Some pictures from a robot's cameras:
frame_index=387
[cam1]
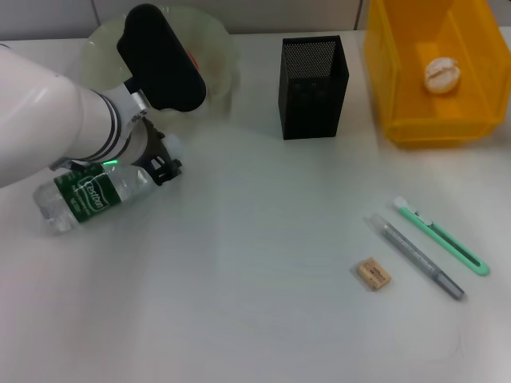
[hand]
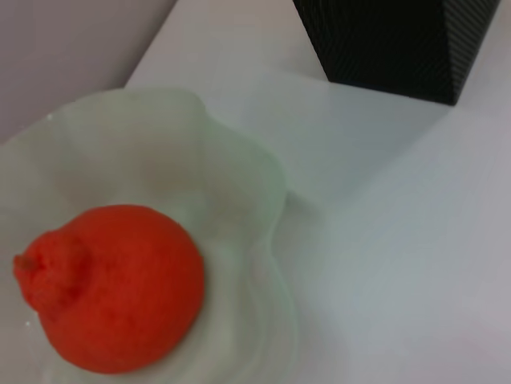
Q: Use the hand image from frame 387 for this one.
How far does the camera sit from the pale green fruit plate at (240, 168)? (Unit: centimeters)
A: 23.8 centimeters
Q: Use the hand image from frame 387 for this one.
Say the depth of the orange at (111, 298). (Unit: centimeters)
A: 21.4 centimeters
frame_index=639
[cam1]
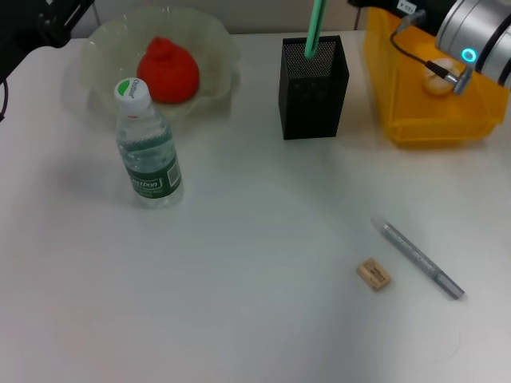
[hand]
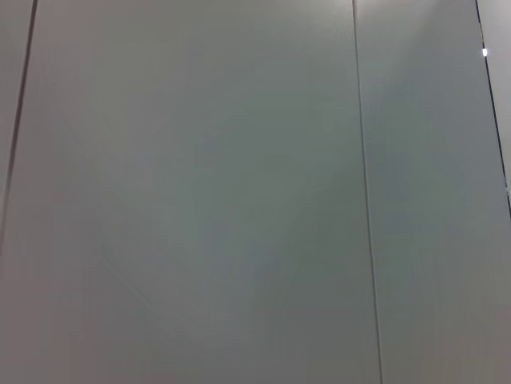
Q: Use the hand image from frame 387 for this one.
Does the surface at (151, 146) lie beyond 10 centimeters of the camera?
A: yes
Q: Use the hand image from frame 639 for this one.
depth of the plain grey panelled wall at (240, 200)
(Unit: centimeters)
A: 47.5 centimeters
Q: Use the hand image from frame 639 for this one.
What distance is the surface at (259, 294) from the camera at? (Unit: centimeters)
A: 46.0 centimeters
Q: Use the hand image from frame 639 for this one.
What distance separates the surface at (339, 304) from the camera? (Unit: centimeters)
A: 51.3 centimeters
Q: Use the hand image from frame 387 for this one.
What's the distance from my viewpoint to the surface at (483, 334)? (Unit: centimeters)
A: 20.5 centimeters
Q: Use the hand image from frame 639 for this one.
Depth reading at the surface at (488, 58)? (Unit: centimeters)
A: 85.8 centimeters
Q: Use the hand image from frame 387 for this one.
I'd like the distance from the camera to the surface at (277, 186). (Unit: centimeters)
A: 22.4 centimeters
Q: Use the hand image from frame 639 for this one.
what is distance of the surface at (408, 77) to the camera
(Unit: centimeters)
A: 69.7 centimeters
